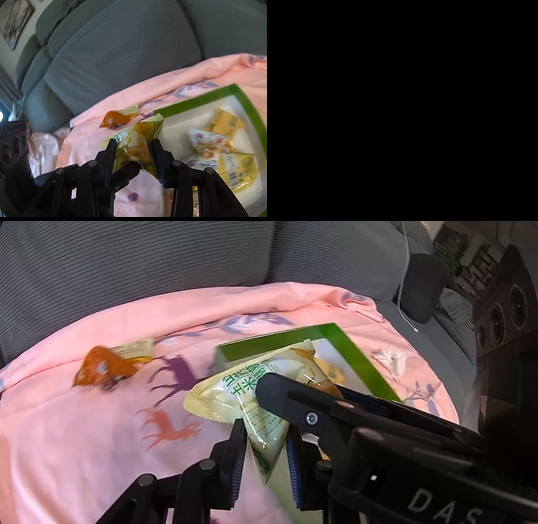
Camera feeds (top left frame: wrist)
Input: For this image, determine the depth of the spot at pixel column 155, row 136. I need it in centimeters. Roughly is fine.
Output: about 12 cm
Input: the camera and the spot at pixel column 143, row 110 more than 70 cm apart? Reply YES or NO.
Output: NO
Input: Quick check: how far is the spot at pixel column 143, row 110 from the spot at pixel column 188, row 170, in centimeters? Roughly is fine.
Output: about 29 cm
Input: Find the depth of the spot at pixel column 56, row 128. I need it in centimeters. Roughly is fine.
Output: about 60 cm
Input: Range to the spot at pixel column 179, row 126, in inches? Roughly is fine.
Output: about 10 in
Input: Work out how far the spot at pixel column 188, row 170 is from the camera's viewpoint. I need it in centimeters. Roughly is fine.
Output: about 7 cm
